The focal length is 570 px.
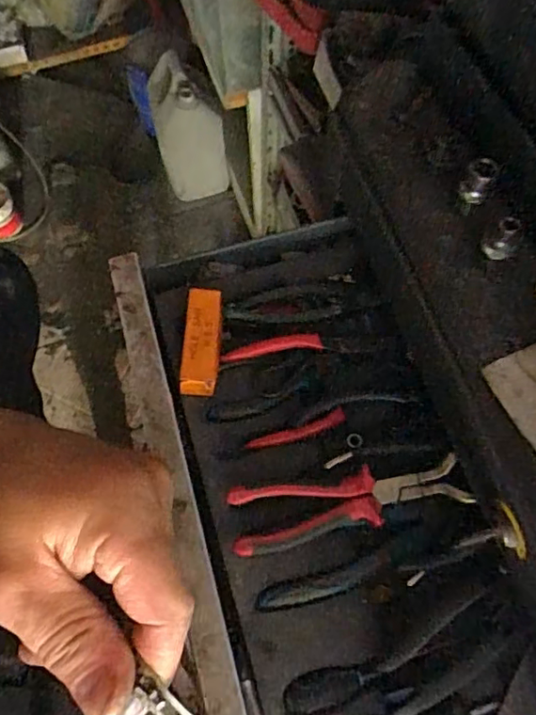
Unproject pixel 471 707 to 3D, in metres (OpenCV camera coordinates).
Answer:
(0.130, 0.223, 0.361)

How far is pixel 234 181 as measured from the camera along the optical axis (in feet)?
5.10

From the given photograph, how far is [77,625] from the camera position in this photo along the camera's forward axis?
19.9cm

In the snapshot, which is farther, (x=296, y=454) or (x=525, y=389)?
(x=296, y=454)

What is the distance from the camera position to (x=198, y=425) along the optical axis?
43.9cm

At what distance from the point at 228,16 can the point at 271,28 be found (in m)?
0.10

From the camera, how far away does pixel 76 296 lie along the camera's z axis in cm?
163.9

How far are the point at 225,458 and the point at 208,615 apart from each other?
0.366 feet

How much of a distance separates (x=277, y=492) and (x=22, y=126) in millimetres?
1986

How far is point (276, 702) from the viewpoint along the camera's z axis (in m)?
0.36

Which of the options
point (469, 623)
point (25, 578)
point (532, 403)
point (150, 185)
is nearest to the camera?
point (25, 578)

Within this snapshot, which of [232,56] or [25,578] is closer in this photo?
[25,578]

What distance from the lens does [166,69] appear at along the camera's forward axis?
150.0cm

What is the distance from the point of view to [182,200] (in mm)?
1705

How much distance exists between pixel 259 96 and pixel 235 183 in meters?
0.47

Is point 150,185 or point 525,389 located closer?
point 525,389

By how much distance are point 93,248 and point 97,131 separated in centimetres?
46.7

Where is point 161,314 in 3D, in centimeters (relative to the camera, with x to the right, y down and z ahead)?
(-9.2, -3.7, 48.8)

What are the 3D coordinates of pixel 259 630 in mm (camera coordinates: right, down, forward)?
(-6, 182, 377)

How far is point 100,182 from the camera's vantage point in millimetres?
1872

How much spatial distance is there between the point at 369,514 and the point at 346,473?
0.03 m

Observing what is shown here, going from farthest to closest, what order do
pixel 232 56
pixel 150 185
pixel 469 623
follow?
1. pixel 150 185
2. pixel 232 56
3. pixel 469 623

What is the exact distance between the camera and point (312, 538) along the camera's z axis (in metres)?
0.38
